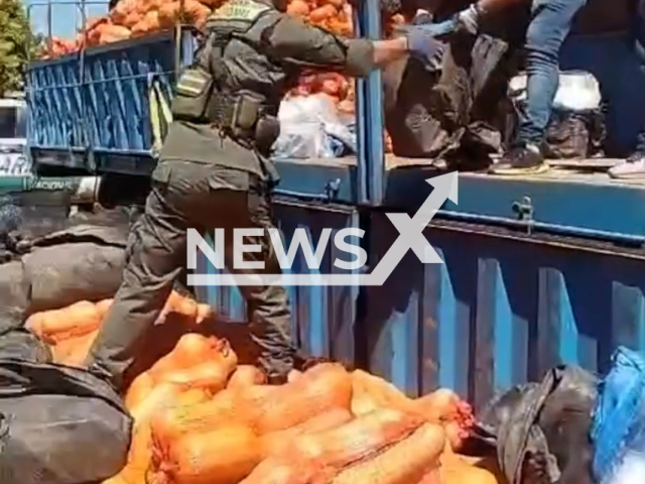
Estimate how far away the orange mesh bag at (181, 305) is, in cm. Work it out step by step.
Endpoints: (160, 312), (197, 312)
Real span ≈ 17.8 cm
Apparent span = 197 - 160 = 37 px
Focal length ≈ 1350 px
Distance from the camera = focal length · real span / apparent span = 1350 · 17.8 / 37 = 649.5 cm
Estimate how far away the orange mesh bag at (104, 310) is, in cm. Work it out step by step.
Endpoints: (102, 300), (102, 319)
Real span ≈ 9.6 cm
Apparent span = 319 - 300 = 19 px
Distance from the camera = focal length · real span / apparent span = 1350 · 9.6 / 19 = 682.1 cm
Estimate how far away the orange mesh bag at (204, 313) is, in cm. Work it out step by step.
Endpoints: (199, 303), (199, 323)
Real span ≈ 10.1 cm
Apparent span = 323 - 303 = 20 px
Distance from the camera = focal length · real span / apparent span = 1350 · 10.1 / 20 = 681.8 cm
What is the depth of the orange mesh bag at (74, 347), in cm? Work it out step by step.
Endpoints: (51, 350), (96, 335)
Real span ≈ 22.1 cm
Apparent span = √((96 - 51)² + (350 - 335)²) = 47 px
Distance from the camera = focal length · real span / apparent span = 1350 · 22.1 / 47 = 634.8 cm
